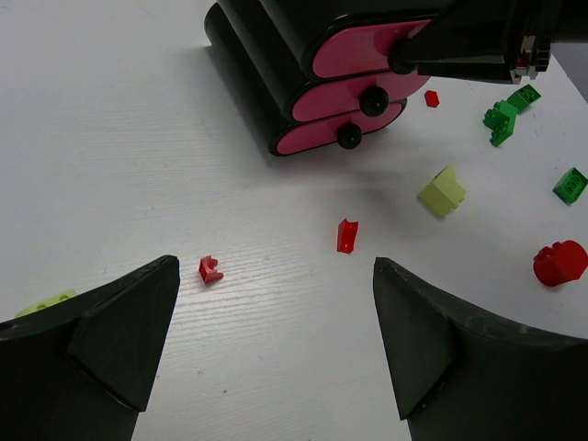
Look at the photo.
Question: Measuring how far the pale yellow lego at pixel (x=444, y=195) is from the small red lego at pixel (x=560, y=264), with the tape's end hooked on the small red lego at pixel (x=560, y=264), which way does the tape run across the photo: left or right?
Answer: left

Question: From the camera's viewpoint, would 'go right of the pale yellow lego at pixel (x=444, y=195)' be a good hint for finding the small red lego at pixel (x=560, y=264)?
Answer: yes

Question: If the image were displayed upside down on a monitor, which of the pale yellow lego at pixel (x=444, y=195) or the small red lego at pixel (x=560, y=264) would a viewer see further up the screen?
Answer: the small red lego

